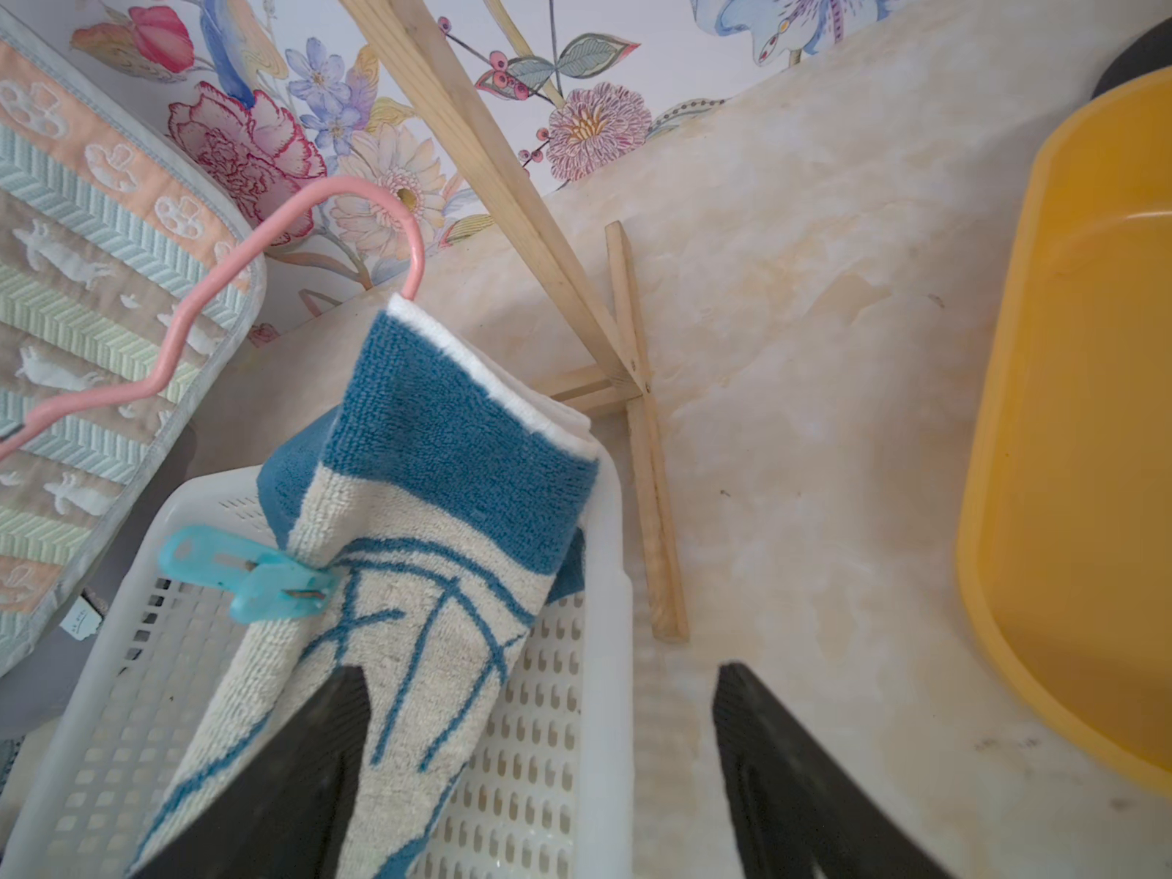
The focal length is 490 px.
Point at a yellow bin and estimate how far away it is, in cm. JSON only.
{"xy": [1109, 517], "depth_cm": 18.9}
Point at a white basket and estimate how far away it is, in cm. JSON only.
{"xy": [83, 825], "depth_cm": 28.8}
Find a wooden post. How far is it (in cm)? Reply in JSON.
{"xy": [401, 31], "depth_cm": 14.0}
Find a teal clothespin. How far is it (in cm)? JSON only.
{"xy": [279, 590], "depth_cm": 14.9}
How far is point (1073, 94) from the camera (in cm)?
27.1
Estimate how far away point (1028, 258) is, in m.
0.185
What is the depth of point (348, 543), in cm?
16.8
